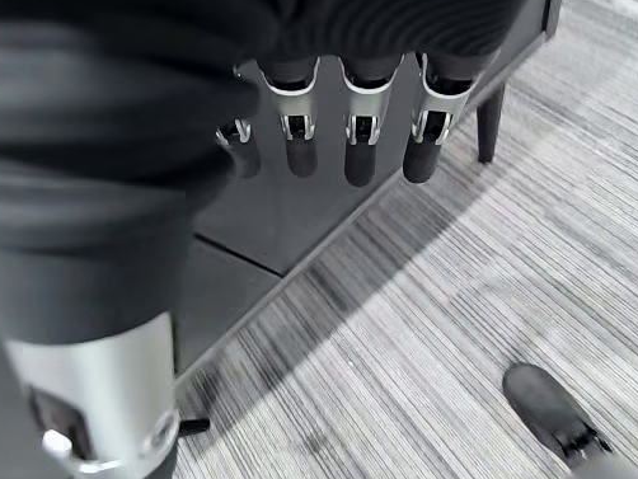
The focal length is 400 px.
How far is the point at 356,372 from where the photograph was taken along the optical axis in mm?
601

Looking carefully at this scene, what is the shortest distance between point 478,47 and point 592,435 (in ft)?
1.760

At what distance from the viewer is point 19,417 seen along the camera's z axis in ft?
1.005

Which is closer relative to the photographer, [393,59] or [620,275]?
[393,59]

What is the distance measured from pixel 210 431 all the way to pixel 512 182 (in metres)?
0.628

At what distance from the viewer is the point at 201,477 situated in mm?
634

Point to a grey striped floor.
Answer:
(540, 247)

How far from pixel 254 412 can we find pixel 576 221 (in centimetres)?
56.3

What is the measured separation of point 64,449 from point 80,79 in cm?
6.1

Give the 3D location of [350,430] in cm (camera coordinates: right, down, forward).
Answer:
(4.5, 28.1, 57.5)

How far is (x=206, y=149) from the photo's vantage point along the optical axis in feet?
0.228

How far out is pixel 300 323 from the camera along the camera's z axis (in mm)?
664

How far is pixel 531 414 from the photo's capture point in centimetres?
47.9

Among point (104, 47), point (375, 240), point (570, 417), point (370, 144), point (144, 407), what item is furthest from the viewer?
point (375, 240)

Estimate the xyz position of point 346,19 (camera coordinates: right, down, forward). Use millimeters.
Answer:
(5, -39, 75)

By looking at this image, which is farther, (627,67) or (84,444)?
(627,67)

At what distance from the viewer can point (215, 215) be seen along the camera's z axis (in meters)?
0.295

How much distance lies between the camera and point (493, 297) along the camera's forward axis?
56.7cm
